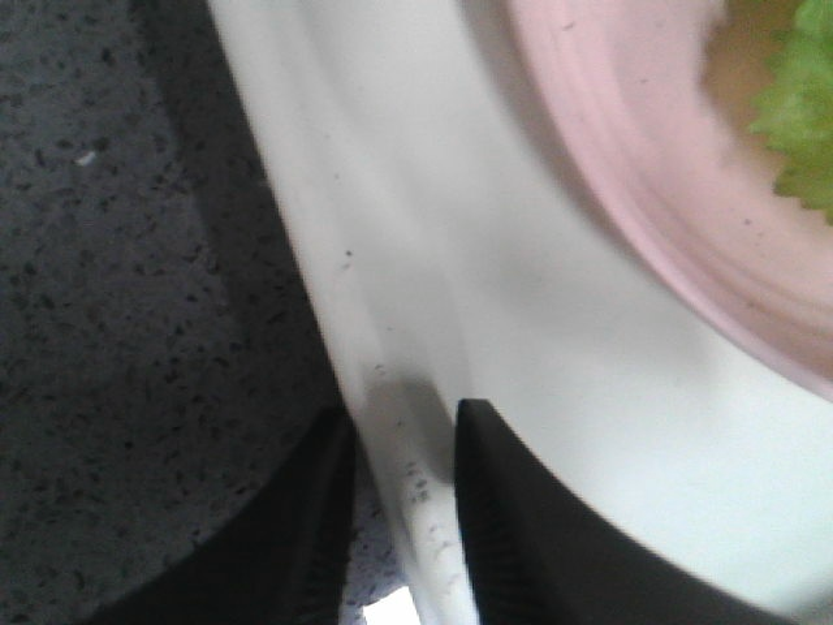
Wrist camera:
Operator: pointing at the lettuce leaf: required horizontal and vertical move
I need it in centimeters. Number only. Use signs: + is left and up.
Robot: (-7.3, 5.9)
Operator: How far ahead of the fingertips is the lettuce leaf, measured along the gripper's pointing direction in centimeters? Number only.
Robot: 2.2
